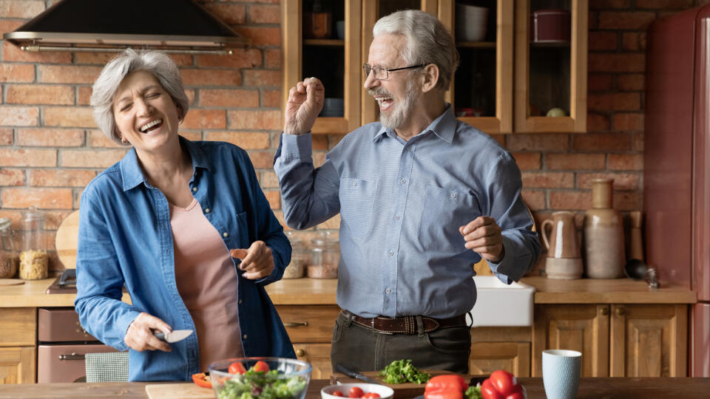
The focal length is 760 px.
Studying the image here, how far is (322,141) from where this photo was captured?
3.34m

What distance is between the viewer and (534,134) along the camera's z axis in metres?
3.40

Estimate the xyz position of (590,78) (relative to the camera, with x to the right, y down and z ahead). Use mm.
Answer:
(1052, -540, 3404)

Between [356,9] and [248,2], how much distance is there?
0.53 m

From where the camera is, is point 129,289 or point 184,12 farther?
point 184,12

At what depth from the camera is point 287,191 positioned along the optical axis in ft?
6.72

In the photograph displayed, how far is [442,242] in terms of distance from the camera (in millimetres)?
1905

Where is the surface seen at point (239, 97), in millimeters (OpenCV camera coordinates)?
(-500, -439, 3291)

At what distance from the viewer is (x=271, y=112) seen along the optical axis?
331 centimetres

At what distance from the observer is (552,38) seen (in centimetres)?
309

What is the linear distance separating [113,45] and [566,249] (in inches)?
82.2

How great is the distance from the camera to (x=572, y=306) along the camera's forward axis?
9.52ft

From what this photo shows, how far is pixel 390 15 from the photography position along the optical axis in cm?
198

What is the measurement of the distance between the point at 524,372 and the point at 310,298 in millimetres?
857

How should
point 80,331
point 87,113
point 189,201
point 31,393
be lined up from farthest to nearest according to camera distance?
1. point 87,113
2. point 80,331
3. point 189,201
4. point 31,393

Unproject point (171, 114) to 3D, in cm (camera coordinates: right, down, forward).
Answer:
(-44, -20, 181)

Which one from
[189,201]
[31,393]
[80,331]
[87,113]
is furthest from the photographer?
[87,113]

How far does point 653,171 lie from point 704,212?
1.50 feet

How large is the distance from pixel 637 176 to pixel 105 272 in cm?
254

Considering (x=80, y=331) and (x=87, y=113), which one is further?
(x=87, y=113)

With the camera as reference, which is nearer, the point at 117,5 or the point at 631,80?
the point at 117,5

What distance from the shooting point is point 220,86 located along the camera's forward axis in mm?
3279

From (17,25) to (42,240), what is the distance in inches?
35.6
